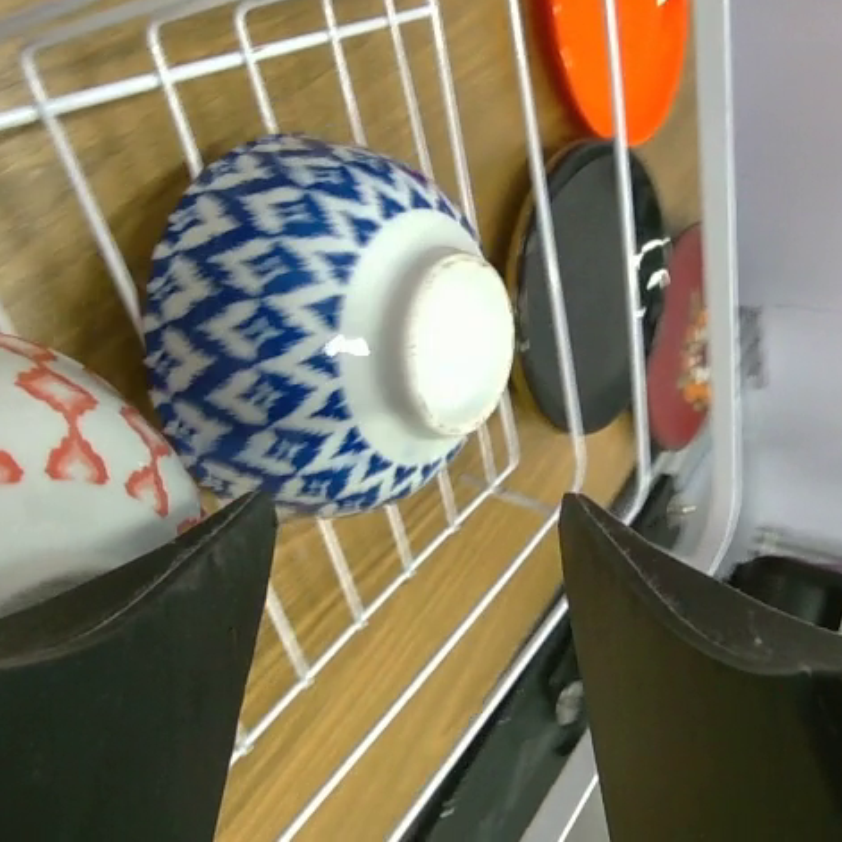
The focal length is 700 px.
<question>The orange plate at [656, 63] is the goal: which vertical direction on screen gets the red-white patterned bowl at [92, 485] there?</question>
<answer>up</answer>
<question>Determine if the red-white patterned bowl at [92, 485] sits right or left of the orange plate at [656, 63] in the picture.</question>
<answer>left</answer>
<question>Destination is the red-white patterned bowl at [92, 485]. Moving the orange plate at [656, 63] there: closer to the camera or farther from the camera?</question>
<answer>closer</answer>
